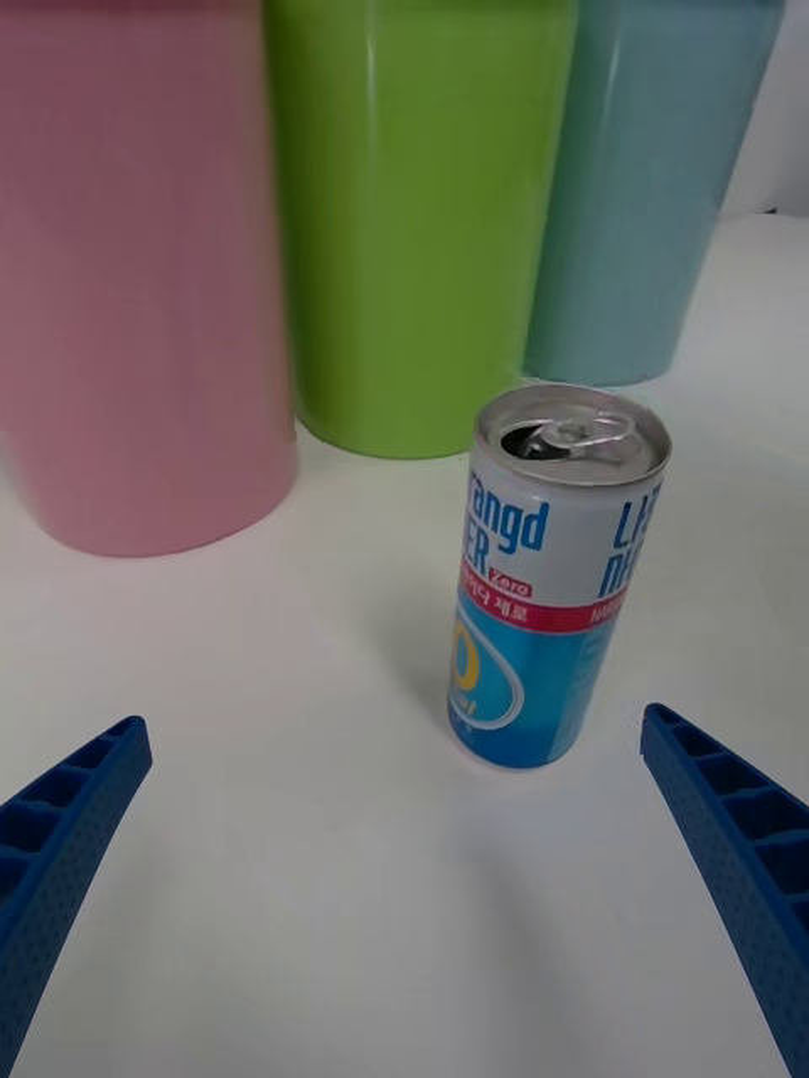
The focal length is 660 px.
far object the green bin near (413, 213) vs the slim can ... green bin
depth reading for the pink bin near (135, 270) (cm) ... 24.5
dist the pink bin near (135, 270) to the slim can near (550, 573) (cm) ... 18.9
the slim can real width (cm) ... 5.0
